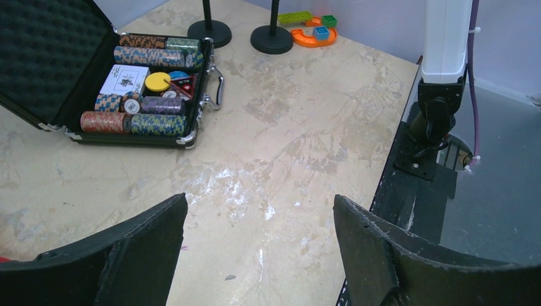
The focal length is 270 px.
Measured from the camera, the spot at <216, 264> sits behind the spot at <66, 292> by thirty-two centimetres.
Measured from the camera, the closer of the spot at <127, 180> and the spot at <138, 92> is the spot at <127, 180>.
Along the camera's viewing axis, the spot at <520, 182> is fifty centimetres out.
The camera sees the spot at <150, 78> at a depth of fifty-four centimetres.
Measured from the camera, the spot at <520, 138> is fifty-seven centimetres away.
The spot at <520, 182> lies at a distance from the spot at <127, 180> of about seventy centimetres.
